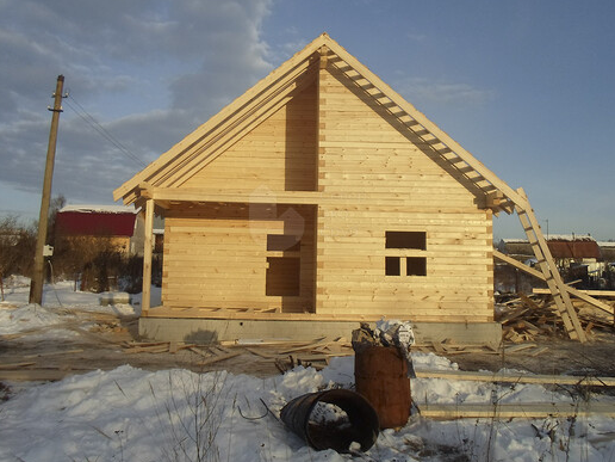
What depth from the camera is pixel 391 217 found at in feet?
40.0

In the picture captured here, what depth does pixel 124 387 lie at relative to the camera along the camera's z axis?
6.71 meters

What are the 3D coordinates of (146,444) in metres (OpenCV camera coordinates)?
(-1.62, 2.14, 4.89)

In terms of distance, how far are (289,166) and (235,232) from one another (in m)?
2.46

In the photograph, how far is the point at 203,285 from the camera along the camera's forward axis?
13.5 metres

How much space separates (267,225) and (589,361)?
8.57 meters

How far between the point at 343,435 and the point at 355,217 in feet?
23.8

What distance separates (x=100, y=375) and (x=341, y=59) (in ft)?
29.6

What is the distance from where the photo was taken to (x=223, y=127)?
12.5m

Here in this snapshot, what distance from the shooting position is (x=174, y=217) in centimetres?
1365

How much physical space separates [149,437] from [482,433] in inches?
141

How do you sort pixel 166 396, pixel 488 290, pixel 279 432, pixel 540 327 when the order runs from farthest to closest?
pixel 540 327 → pixel 488 290 → pixel 166 396 → pixel 279 432

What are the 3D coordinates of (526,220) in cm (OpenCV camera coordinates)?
(551, -28, 1210)

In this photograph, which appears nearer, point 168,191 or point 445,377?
point 445,377

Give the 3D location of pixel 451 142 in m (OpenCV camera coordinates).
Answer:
(3.48, -2.15, 11.60)

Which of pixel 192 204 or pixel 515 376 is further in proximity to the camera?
pixel 192 204

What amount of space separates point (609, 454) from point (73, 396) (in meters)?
6.26

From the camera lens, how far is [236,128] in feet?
44.3

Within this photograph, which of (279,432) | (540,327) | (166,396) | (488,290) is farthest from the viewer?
(540,327)

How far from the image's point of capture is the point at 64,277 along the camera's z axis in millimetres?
29727

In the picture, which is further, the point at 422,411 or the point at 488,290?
the point at 488,290

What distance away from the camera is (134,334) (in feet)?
42.6

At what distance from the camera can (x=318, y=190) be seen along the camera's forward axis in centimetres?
1235
